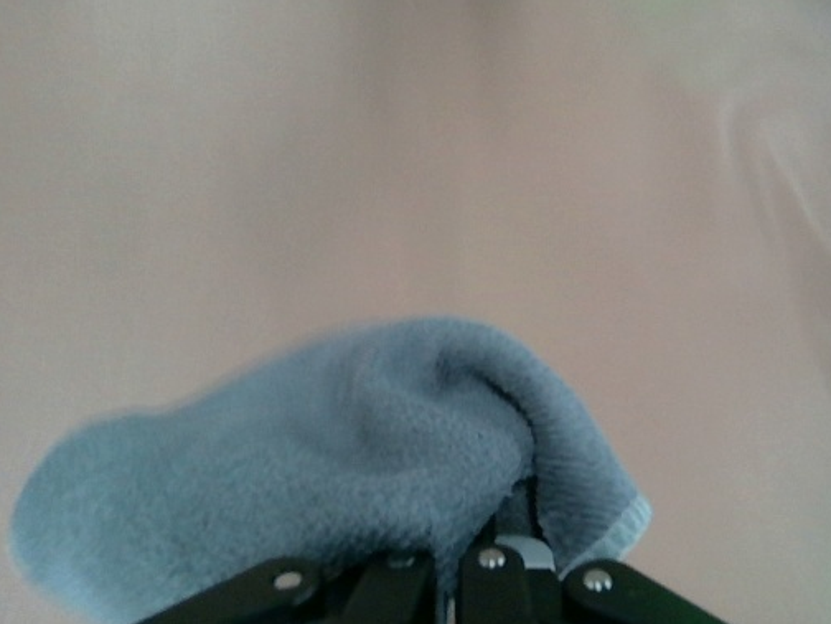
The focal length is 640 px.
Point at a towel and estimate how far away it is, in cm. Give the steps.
Pixel: (315, 468)
Opposite edges: (10, 538), (592, 422)
Apparent size = √((592 − 10)² + (538 − 422)²) = 593 px
Physical size ≈ 12.4 cm
Distance = focal length × physical size ÷ apparent size = 640 × 12.4 ÷ 593 = 13.4 cm
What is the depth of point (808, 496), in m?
0.526
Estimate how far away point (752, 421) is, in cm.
53.4
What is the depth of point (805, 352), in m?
0.588
